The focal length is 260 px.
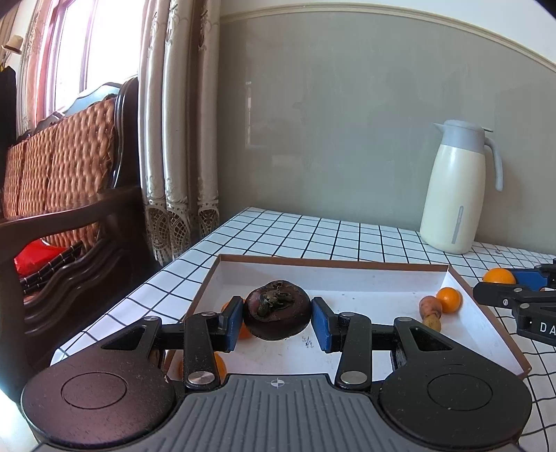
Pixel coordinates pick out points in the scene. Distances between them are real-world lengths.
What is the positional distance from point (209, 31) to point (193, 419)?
2.375 feet

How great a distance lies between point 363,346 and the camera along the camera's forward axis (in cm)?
7.6

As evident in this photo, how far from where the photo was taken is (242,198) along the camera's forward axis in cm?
71.5

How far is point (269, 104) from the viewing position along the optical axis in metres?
0.600

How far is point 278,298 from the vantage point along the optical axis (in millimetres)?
130

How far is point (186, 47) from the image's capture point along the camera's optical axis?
47.8cm

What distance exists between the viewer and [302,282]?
0.344 meters

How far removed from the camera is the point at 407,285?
0.338 metres

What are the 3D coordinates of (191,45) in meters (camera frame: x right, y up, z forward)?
(-0.214, 0.487, 0.491)

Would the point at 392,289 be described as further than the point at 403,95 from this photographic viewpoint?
No

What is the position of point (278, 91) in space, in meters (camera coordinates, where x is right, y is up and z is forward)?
(0.003, 0.374, 0.581)

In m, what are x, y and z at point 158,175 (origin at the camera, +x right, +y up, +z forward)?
(-0.296, 0.160, 0.586)

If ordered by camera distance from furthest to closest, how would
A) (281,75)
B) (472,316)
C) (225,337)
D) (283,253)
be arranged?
1. (281,75)
2. (283,253)
3. (472,316)
4. (225,337)

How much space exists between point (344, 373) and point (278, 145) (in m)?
0.635

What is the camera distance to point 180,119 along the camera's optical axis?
542mm

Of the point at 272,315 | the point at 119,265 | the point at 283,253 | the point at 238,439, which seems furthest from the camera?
the point at 119,265

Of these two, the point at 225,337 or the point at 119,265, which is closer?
the point at 225,337

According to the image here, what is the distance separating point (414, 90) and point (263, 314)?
0.624 metres

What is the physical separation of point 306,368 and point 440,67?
68.3 centimetres

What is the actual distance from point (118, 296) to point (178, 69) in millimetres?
625

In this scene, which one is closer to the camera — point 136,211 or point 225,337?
point 225,337

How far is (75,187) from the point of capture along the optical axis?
65.7cm

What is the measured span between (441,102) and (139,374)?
2.284ft
